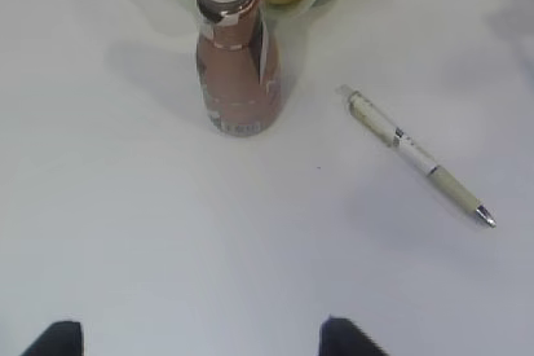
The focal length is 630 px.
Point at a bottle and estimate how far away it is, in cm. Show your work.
Position in the image: (235, 53)
Edge pixels: (198, 40), (270, 35)
Size in pixels = √((270 - 198)² + (40 - 35)²) = 72 px
True size ≈ 4.7 cm
Depth = focal length · true size / size in pixels = 630 · 4.7 / 72 = 41.1 cm
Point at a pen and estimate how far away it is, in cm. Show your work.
Position in the image: (365, 111)
Edge pixels: (339, 88), (493, 226)
Size in pixels = √((493 - 339)² + (226 - 88)²) = 207 px
True size ≈ 15.0 cm
Depth = focal length · true size / size in pixels = 630 · 15.0 / 207 = 45.7 cm
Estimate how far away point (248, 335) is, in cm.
44.0
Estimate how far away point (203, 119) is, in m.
0.51
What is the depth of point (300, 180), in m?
0.47
